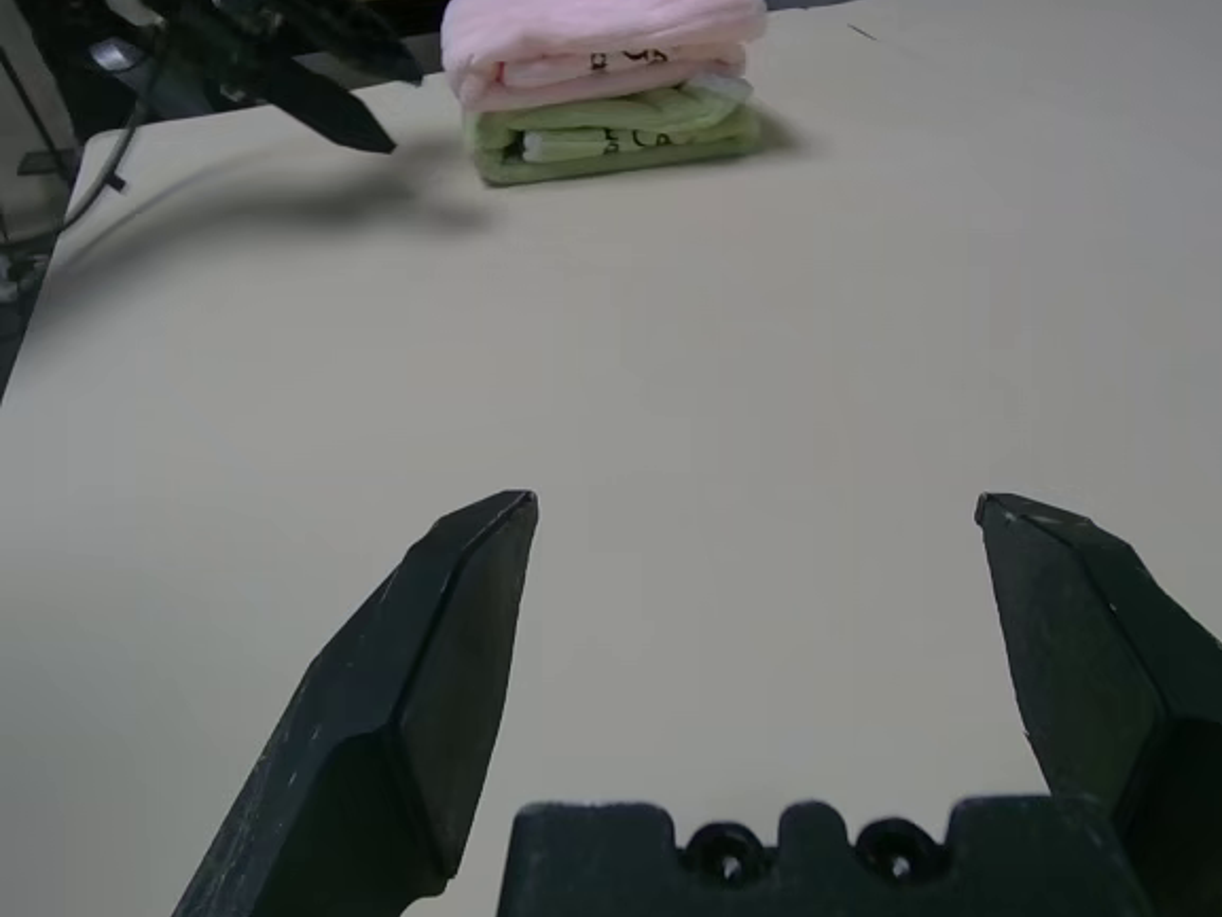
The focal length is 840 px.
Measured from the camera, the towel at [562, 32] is 44.6 centimetres away.
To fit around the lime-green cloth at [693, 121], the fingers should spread 3.9 centimetres.
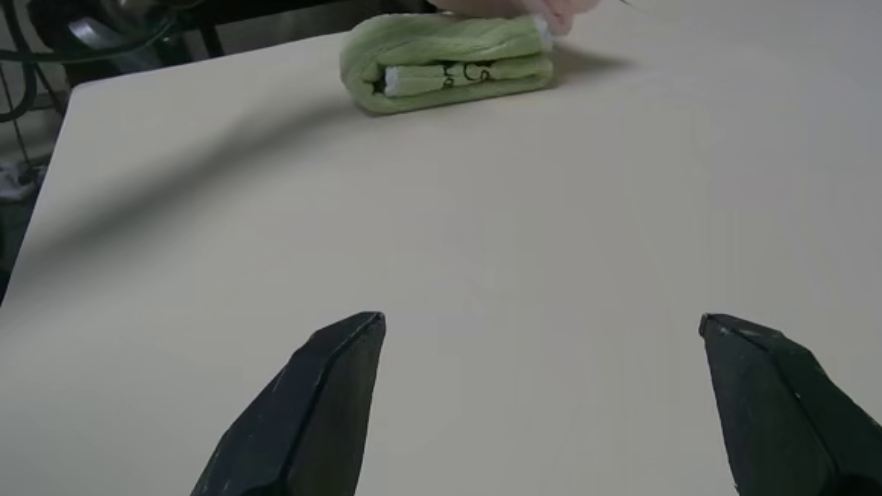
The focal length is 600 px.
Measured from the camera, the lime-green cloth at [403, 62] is 48.6 centimetres away.
